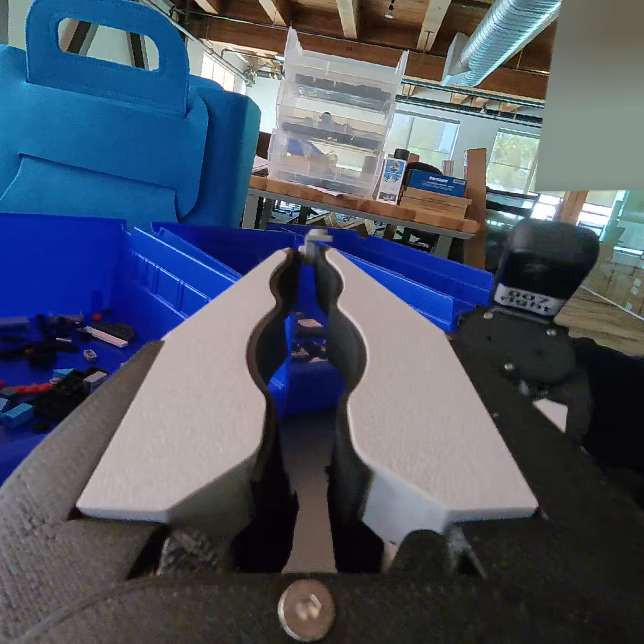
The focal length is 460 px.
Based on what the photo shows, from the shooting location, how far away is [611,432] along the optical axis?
0.418 m

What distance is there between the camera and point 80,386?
0.328 meters

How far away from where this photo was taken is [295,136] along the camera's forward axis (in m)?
1.645

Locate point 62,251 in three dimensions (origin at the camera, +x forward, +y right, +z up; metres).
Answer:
(0.443, -0.259, 0.071)

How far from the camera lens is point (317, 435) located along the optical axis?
1.212 ft

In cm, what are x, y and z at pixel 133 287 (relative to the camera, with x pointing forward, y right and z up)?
(46.0, -19.5, 3.6)

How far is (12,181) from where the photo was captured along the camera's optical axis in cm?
53.3

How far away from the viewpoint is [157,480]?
0.068m

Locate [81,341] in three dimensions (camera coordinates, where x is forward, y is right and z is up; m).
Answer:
(0.422, -0.226, -0.017)

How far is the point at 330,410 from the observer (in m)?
0.410

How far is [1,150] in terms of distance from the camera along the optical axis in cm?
52.2

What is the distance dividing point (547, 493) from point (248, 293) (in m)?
0.071

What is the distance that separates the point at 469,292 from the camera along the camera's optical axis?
68.4cm

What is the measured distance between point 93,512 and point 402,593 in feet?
0.140
